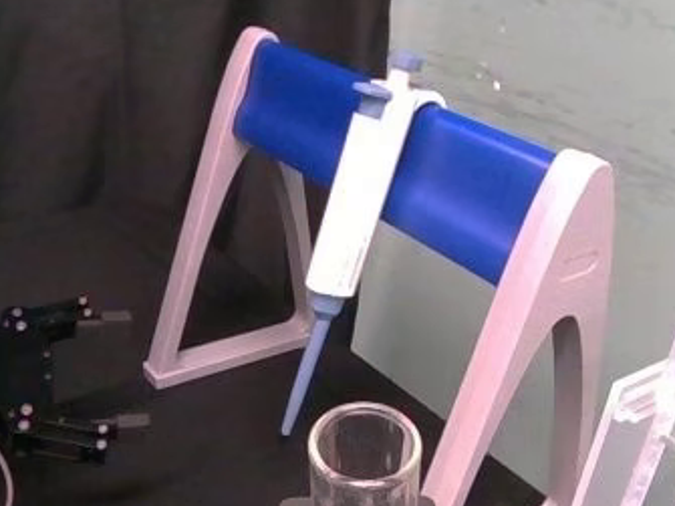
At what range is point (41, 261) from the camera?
0.783 meters

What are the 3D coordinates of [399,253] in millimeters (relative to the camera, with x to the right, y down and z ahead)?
(82, 1, 1068)

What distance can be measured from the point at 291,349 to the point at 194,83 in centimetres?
36.1

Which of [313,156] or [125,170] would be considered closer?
[313,156]

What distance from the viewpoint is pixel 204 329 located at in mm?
711

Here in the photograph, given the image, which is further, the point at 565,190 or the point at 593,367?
the point at 593,367

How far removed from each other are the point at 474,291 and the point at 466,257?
57.9cm

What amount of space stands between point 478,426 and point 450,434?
0.019 meters

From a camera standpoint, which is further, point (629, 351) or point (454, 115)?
point (629, 351)

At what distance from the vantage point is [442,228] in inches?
16.54

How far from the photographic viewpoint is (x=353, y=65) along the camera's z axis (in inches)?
36.61

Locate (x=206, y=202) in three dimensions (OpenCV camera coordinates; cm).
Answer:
(-9.6, -3.6, 57.7)

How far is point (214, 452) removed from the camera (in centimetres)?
56.5

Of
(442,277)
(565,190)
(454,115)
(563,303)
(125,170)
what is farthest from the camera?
(442,277)

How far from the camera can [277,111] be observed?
0.531m

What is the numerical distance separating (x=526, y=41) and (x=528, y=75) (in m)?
0.035

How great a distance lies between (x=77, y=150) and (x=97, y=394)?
0.365 metres

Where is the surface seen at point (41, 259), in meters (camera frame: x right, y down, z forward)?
(-0.300, 0.006, 0.787)

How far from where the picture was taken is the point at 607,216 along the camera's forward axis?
382mm

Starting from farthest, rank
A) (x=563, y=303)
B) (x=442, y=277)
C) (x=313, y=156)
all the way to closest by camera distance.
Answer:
(x=442, y=277) > (x=313, y=156) > (x=563, y=303)

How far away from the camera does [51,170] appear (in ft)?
2.842

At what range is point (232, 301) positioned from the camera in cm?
75.6

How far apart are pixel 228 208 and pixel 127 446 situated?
0.477m
